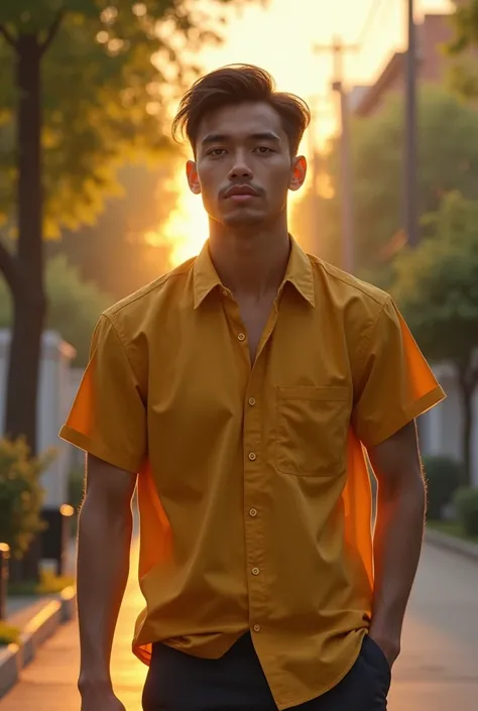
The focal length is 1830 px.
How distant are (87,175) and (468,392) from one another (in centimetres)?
1427

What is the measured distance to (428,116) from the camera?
61.7 meters

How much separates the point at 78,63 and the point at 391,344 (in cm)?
1620

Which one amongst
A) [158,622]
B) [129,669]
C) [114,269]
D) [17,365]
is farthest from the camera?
[114,269]

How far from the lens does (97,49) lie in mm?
19266

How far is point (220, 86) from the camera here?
148 inches

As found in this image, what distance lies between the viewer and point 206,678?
141 inches

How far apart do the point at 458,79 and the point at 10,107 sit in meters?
8.60

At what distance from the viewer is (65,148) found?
21234mm

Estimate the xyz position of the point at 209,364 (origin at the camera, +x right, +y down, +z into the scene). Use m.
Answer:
(-0.06, 0.02, 3.67)

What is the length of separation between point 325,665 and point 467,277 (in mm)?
28776

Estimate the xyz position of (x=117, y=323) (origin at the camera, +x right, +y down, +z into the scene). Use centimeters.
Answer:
(-25, -7, 373)

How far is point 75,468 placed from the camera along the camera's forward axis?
3972 cm

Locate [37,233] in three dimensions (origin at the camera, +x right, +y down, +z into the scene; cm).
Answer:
(-204, -124, 1853)

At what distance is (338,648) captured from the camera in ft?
11.8

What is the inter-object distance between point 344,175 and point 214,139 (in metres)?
47.0

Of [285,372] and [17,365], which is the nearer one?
[285,372]

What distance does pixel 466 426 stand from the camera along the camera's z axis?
110 feet

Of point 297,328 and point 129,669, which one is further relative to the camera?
point 129,669

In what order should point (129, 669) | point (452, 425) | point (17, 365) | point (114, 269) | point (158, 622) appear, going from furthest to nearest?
1. point (114, 269)
2. point (452, 425)
3. point (17, 365)
4. point (129, 669)
5. point (158, 622)

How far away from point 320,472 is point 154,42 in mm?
16933

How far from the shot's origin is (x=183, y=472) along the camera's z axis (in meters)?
3.63

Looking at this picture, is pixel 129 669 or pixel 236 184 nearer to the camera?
pixel 236 184
